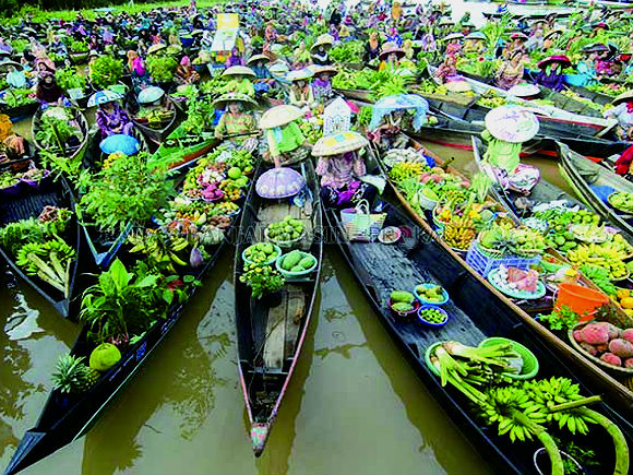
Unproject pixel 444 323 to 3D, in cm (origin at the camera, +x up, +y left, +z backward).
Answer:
(-117, -172, -526)

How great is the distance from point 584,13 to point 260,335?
99.6ft

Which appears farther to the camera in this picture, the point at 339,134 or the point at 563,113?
the point at 563,113

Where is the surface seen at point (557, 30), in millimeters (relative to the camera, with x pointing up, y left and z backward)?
(10048, -11597, -19143)

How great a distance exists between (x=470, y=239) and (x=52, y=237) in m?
6.64

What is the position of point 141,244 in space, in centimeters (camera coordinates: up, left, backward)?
(-10, 259, -542)

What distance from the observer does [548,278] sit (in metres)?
5.28

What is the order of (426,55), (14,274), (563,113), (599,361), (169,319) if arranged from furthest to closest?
(426,55)
(563,113)
(14,274)
(169,319)
(599,361)

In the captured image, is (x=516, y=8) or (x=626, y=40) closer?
(x=626, y=40)

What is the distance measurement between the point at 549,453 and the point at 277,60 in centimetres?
1713

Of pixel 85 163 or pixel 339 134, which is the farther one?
pixel 85 163

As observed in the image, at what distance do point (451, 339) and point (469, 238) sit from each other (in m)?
1.59

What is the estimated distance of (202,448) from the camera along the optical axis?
425cm

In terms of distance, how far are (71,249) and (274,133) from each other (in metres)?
4.31

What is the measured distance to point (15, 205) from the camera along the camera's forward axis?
7400 mm

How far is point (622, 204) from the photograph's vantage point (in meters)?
7.02

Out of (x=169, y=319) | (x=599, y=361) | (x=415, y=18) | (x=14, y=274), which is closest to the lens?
(x=599, y=361)

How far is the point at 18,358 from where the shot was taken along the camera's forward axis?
196 inches

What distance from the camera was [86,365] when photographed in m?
4.18

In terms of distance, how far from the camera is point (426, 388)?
4.69m

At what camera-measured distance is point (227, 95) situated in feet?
30.1

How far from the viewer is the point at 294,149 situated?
809 cm

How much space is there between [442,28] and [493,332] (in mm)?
22547
